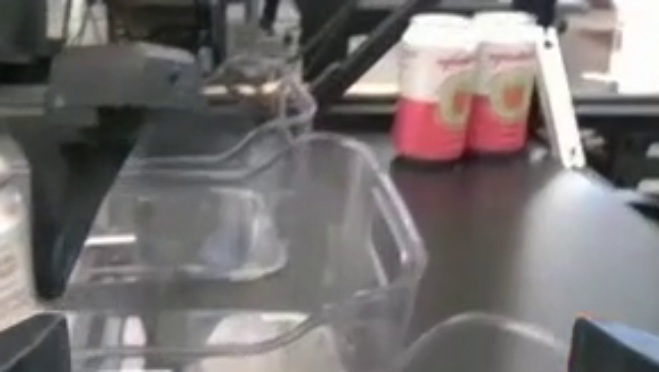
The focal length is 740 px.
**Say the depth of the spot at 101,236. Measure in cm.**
48.2 cm

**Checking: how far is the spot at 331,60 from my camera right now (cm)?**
110.5 cm

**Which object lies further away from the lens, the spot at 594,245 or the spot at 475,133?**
The spot at 475,133

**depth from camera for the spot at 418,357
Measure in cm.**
23.7 cm

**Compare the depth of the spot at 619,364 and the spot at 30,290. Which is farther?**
The spot at 30,290

